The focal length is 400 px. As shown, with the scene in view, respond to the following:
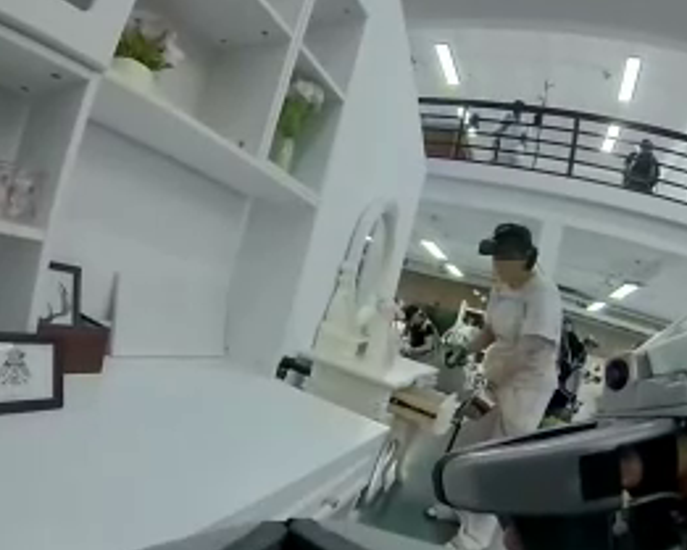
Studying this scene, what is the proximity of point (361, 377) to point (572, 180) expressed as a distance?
3.58 meters

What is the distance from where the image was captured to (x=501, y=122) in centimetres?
451.6

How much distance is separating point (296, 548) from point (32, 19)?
2.016ft

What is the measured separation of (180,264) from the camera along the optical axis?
3.323 ft

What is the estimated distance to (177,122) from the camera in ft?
2.17

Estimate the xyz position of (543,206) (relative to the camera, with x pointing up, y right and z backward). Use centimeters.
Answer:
(73.9, 210.6, -409.1)

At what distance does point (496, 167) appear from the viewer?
4.30 meters

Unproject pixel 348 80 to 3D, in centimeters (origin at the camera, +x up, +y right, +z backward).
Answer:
(57.4, 2.6, -113.5)

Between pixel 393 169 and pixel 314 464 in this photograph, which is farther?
pixel 393 169

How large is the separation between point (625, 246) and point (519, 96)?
2.22 metres

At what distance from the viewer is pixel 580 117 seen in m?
4.17

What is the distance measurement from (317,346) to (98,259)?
1.20 meters

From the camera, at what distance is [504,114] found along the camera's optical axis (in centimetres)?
462.9

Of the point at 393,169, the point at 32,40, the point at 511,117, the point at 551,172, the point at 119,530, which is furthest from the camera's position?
the point at 511,117

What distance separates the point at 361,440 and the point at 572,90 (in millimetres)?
5365

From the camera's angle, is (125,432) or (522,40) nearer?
(125,432)

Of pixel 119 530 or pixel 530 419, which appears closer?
pixel 119 530

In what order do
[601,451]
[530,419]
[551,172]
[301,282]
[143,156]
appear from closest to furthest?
[601,451], [143,156], [301,282], [530,419], [551,172]

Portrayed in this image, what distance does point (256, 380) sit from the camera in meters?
1.03

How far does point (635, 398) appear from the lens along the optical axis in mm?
184

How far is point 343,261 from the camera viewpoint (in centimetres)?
192.3

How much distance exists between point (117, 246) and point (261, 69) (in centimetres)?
53.7

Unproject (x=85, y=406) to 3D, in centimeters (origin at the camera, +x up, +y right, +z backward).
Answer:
(-20.5, -40.5, -52.4)
